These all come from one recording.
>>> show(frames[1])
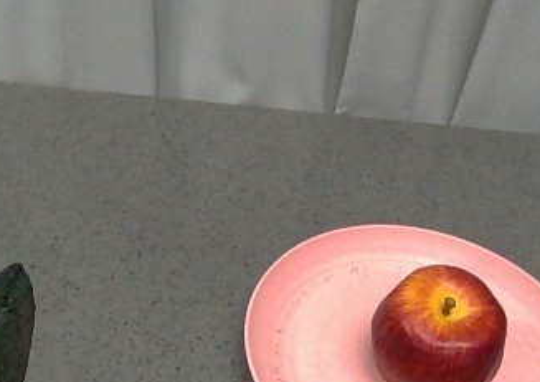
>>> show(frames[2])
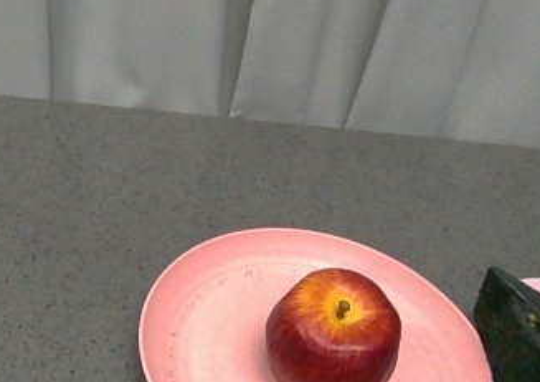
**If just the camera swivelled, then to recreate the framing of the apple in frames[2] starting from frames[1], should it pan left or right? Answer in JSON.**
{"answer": "right"}

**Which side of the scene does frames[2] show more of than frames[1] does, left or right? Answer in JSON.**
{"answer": "right"}

